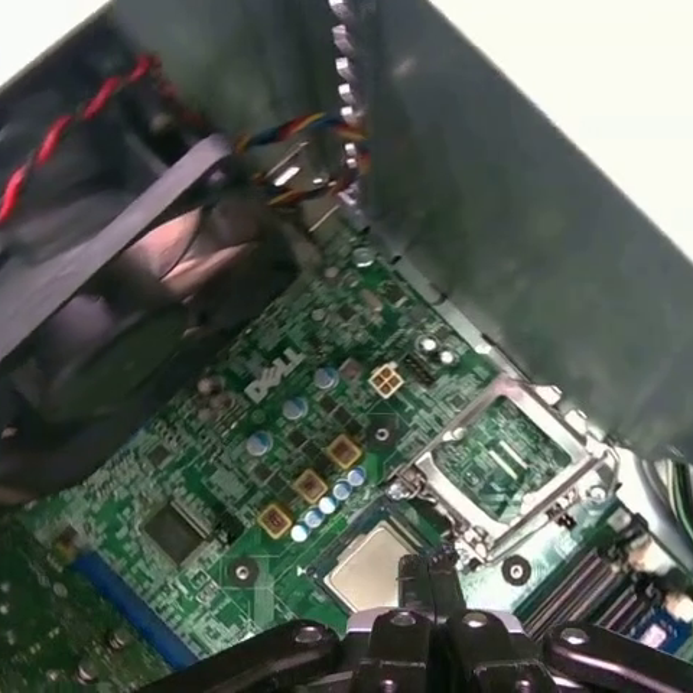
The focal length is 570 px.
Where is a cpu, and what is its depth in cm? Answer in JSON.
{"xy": [368, 568], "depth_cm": 21.5}
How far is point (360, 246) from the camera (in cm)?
22.9
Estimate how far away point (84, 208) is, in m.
0.086
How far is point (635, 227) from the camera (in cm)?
9.3
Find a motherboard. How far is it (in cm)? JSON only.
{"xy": [208, 478], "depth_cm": 22.1}
